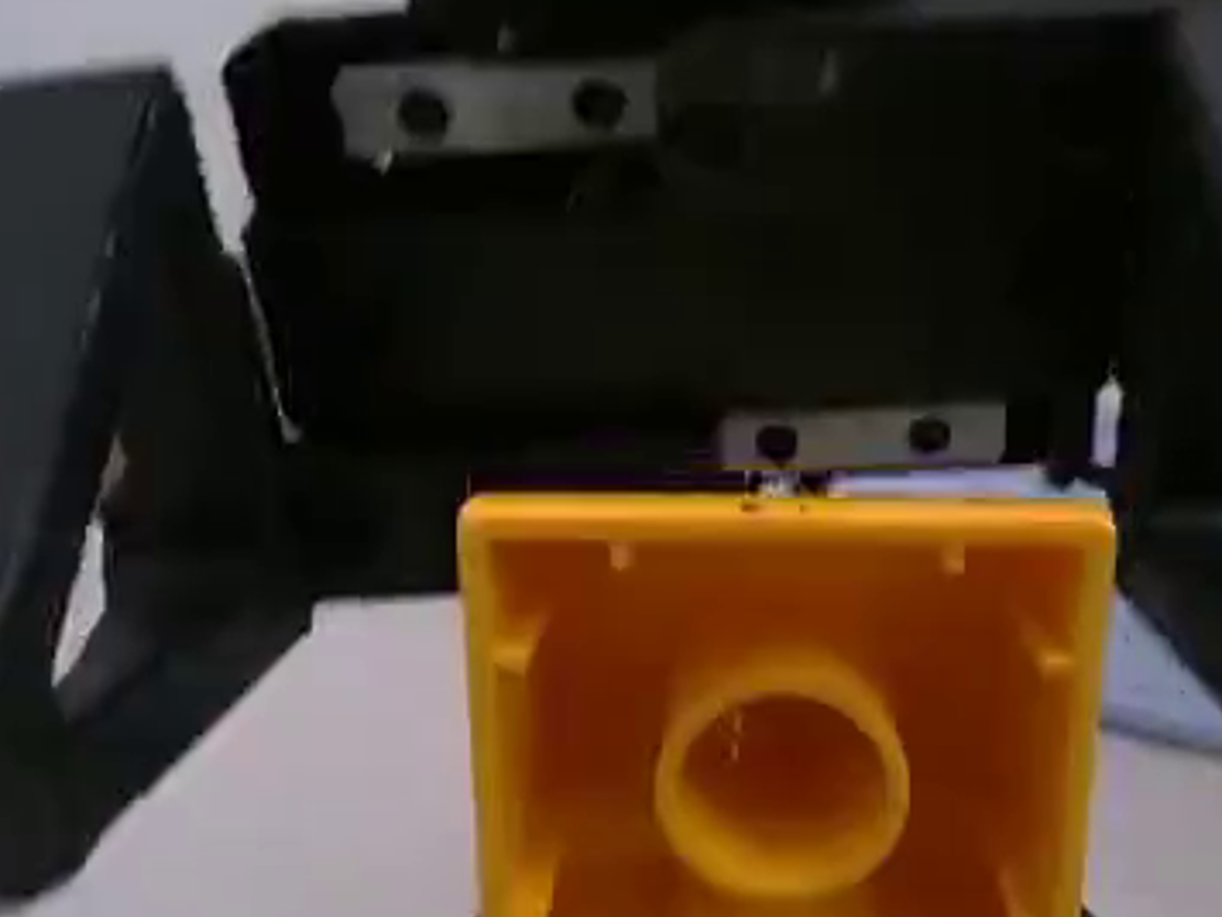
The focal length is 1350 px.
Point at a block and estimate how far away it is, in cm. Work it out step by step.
Location: (794, 915)
Endpoints: (482, 894), (1079, 894)
Apparent span = 1079 - 482 = 597 px
Physical span ≈ 3.1 cm
Depth = focal length × physical span / apparent span = 1350 × 3.1 / 597 = 7.0 cm
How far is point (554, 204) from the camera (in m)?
0.151
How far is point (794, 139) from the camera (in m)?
0.142
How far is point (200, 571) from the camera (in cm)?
14.2
